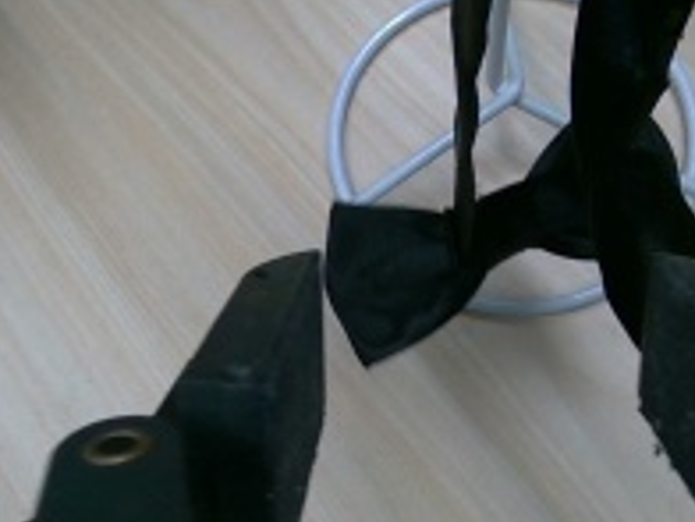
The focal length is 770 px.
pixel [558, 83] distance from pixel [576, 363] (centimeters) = 11
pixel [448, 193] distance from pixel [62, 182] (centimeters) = 15
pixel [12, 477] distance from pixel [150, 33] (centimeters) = 17
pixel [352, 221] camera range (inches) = 11
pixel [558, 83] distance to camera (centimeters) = 29
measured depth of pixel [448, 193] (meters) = 0.28
